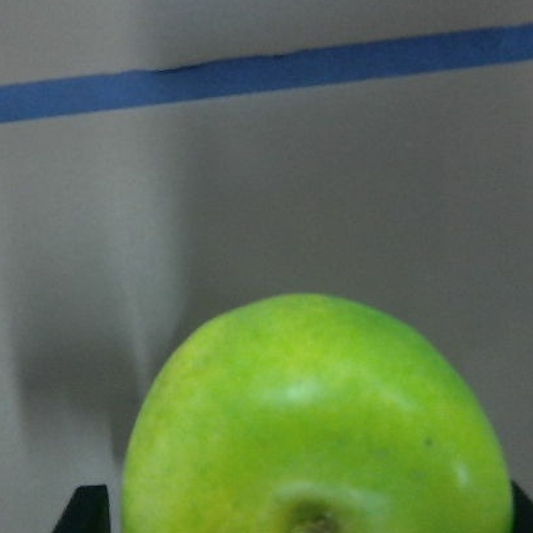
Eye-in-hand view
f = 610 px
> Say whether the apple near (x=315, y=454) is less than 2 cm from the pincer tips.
no
